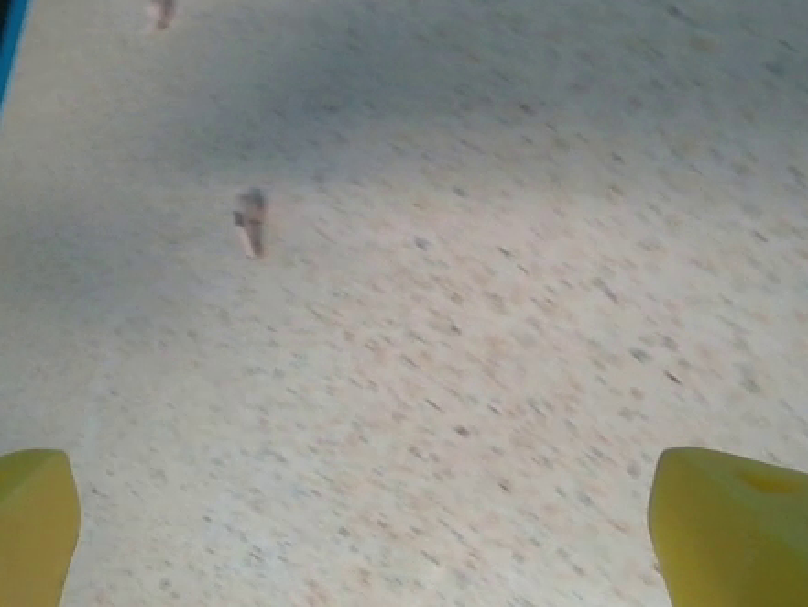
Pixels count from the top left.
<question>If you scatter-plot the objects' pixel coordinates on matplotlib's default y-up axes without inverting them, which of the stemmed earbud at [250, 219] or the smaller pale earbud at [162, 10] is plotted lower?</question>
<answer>the smaller pale earbud</answer>
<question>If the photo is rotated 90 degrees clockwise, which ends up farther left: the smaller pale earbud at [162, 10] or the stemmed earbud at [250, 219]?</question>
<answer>the stemmed earbud</answer>
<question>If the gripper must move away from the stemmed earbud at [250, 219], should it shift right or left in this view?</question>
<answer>right</answer>
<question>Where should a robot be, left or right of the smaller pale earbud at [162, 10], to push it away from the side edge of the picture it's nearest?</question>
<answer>left</answer>
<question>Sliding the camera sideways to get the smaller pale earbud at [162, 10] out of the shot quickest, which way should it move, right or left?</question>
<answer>right</answer>
